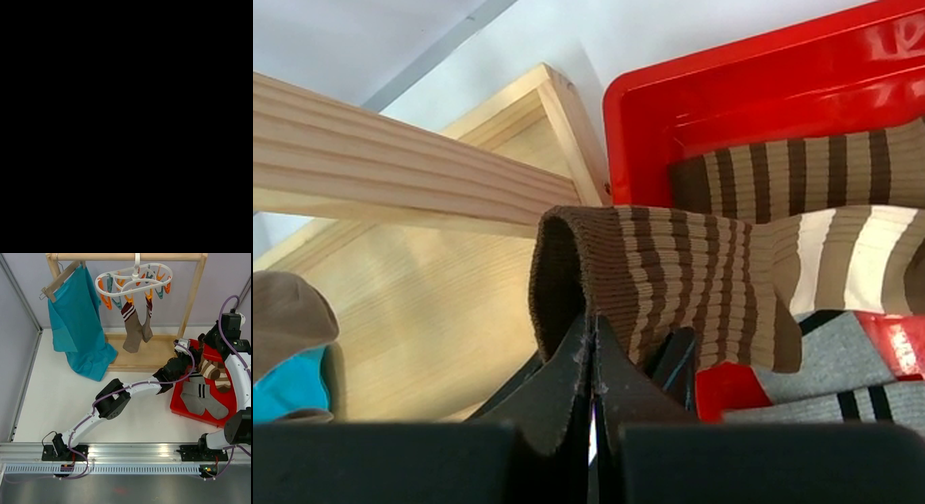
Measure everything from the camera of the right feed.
what depth is the red tray @ (x=762, y=90) at
Measure in centimetres. Just the number.
35.8
what's the real distance the brown-and-tan striped sock @ (x=680, y=284) to the red tray @ (x=762, y=90)
Measure in centimetres. Just the number.
21.6
From the camera's point of view, which is nearer: the spot at pixel (x=400, y=382) or the spot at pixel (x=287, y=123)?
spot at pixel (x=287, y=123)
How far into the scene is the brown-and-tan striped sock @ (x=680, y=284), counting from the camera, in centimetres? Just the number.
20.1
Which one is closer up, the spot at pixel (x=299, y=333) or the spot at pixel (x=382, y=62)?
spot at pixel (x=299, y=333)
